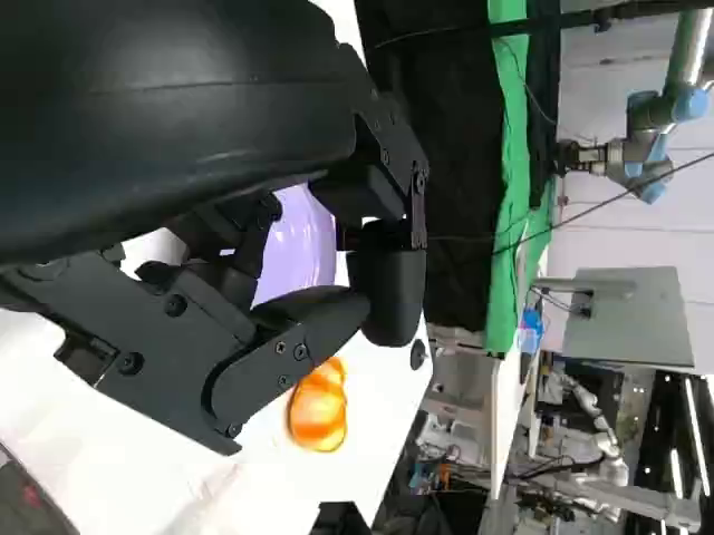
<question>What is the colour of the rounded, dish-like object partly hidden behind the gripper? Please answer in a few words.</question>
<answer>Light purple</answer>
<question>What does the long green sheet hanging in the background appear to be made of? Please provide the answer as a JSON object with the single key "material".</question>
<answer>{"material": "fabric"}</answer>
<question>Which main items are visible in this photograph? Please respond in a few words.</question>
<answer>Gripper, rounded item, small item on the table, table, cloth, robot arm, monitor-like panel</answer>
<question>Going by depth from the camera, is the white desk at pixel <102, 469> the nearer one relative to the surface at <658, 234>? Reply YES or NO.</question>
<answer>YES</answer>
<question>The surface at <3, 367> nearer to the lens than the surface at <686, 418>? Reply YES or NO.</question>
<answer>YES</answer>
